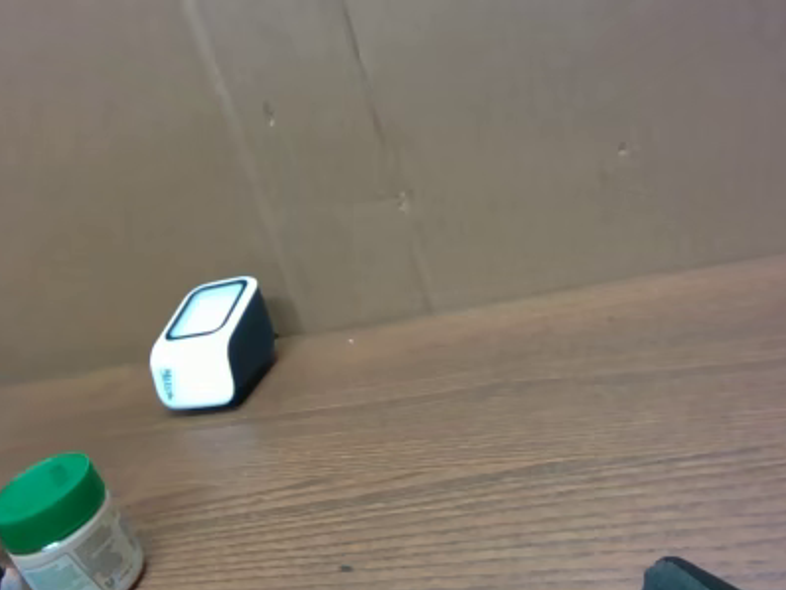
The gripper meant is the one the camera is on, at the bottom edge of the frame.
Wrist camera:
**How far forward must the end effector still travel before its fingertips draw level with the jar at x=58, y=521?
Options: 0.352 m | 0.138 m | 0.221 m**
0.221 m

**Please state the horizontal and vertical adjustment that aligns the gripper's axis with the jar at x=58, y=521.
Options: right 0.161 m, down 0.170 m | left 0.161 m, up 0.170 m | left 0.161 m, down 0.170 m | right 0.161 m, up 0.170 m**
left 0.161 m, down 0.170 m

